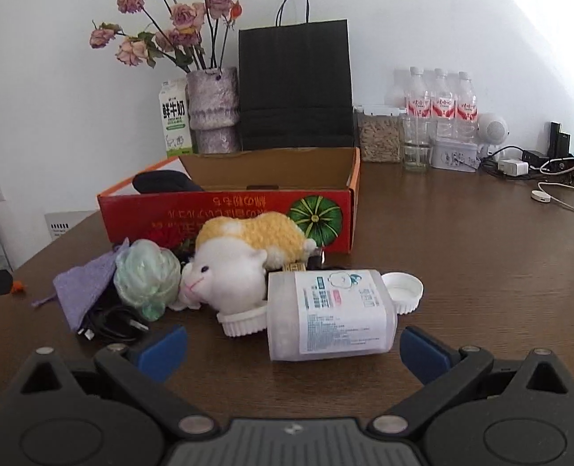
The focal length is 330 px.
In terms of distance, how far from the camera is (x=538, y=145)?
0.686 metres

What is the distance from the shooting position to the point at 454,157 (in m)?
0.638

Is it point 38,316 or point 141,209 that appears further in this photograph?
point 141,209

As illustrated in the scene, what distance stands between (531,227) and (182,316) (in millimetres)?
462

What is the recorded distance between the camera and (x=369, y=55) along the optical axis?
70.6 centimetres

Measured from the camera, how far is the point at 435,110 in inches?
26.88

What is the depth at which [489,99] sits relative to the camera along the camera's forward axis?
2.221 feet

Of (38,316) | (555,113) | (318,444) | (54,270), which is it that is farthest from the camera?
(555,113)

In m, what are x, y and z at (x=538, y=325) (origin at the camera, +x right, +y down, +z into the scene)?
(0.215, 0.077, 0.214)

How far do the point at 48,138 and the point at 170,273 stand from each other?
3.821 ft

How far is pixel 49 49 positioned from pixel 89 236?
3.120 feet

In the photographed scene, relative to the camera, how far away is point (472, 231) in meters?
0.377

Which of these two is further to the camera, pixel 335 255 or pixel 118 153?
pixel 118 153

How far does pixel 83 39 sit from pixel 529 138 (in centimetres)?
138.5

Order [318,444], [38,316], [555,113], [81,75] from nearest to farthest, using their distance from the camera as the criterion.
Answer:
[318,444] → [38,316] → [555,113] → [81,75]

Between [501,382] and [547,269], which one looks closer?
[501,382]

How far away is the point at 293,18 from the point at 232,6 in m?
0.188

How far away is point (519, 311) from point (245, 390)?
0.787 ft

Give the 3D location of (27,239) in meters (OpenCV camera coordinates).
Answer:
(-1.268, 0.014, 1.246)

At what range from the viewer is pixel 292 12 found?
2.270 ft

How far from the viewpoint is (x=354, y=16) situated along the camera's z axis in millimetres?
670

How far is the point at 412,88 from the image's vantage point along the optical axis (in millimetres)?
689

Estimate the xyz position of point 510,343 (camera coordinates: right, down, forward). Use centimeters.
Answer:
(17.5, 8.4, 20.5)
